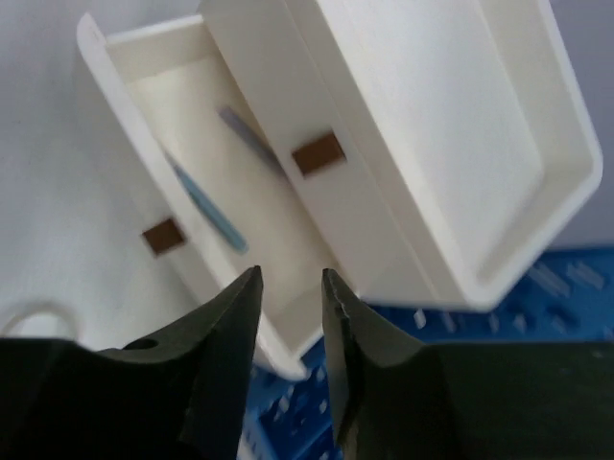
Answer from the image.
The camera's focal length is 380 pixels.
**Question:** Find the distance between the surface at <283, 446> and the camera.
**Answer:** 30.3 centimetres

**Question:** Is the surface at <431, 173> less than 10 centimetres out from the lens?
**Answer:** no

**Question:** the depth at the surface at <221, 191>?
**Answer:** 32.4 centimetres

**Question:** distance from camera to the surface at <345, 54>?
**Answer:** 20.1 centimetres

